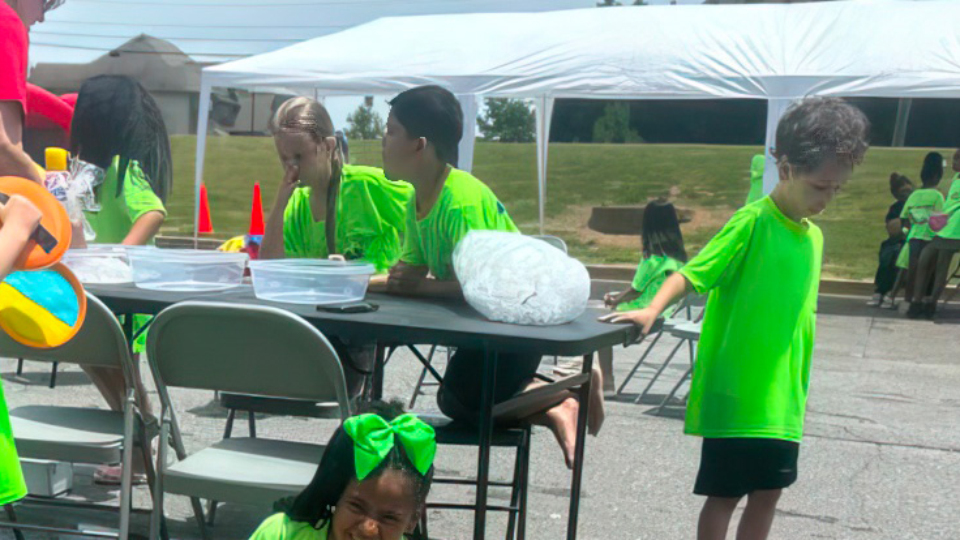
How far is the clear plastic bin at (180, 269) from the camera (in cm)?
391.0
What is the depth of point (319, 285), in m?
3.67
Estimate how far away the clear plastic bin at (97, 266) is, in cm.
405.9
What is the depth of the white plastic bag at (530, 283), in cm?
338.3
